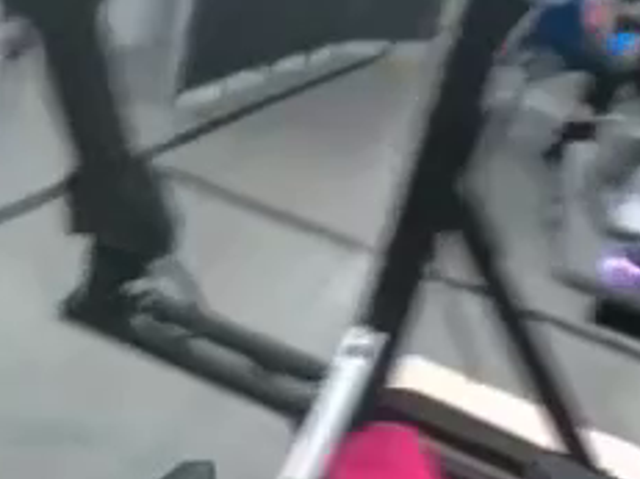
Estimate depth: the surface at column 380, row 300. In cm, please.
roughly 67.8 centimetres
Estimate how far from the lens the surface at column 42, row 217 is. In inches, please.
roughly 114.5 inches
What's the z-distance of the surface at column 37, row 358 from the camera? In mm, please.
roughly 2196 millimetres
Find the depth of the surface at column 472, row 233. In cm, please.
roughly 64.7 centimetres
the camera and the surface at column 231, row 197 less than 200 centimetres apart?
no
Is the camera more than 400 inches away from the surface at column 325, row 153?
no
